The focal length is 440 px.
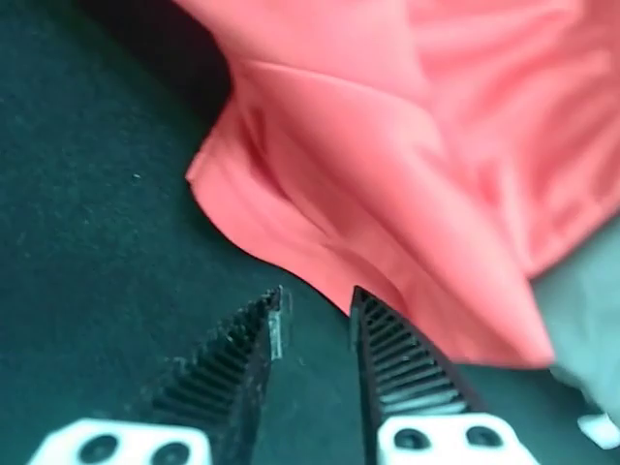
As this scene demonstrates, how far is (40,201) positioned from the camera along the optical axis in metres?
0.139

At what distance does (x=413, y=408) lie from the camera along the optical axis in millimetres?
85

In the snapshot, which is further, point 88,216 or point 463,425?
point 88,216

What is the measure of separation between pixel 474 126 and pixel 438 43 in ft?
0.100

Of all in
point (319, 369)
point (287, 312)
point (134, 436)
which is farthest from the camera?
point (319, 369)

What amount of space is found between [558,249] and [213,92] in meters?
0.126

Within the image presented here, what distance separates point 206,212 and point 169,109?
3.4 centimetres

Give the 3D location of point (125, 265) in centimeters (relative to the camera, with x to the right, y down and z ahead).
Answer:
(-6.6, 1.1, 14.9)

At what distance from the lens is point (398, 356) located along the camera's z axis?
0.099m

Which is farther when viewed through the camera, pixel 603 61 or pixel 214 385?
pixel 603 61

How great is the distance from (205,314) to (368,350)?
3.05 inches

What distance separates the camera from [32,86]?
13.0 cm

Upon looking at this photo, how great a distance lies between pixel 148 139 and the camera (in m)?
0.138

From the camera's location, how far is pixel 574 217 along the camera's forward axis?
150 mm

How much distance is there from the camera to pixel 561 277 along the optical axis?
0.147 meters

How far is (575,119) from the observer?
0.151 metres

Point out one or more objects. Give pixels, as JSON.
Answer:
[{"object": "red shirt", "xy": [387, 165]}]

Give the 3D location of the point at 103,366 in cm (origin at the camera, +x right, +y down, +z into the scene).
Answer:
(-7.9, 4.8, 15.8)
